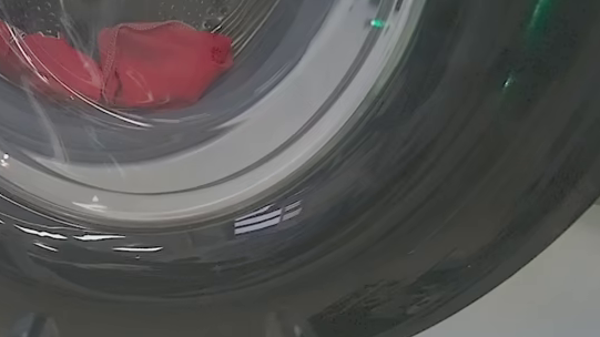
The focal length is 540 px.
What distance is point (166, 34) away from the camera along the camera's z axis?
1.487ft

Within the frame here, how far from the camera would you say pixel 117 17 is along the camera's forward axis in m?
0.44

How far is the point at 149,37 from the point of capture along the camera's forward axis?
0.45 meters

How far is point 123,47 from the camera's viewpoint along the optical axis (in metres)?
0.45

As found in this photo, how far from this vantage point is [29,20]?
408 mm

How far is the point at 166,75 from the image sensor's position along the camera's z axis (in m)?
0.46

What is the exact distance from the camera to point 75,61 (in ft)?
1.41
